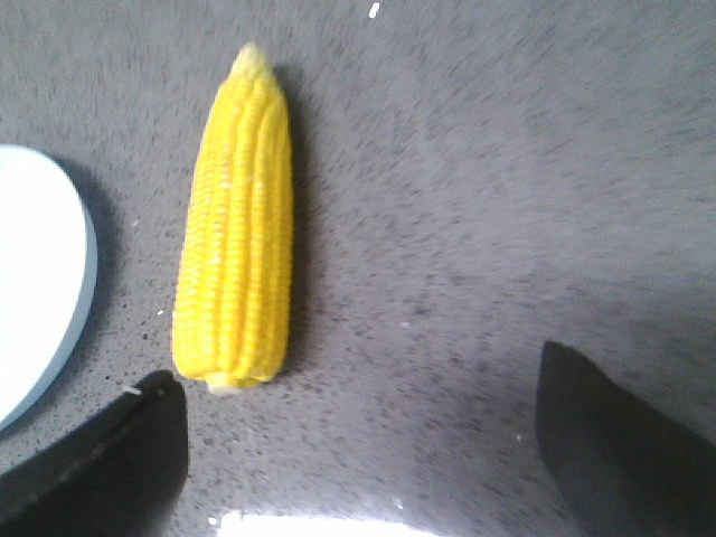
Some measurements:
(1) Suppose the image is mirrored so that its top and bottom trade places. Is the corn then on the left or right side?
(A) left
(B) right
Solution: A
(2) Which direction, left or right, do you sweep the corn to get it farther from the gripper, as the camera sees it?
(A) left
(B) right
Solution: A
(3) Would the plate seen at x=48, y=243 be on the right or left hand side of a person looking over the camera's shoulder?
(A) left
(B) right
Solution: A
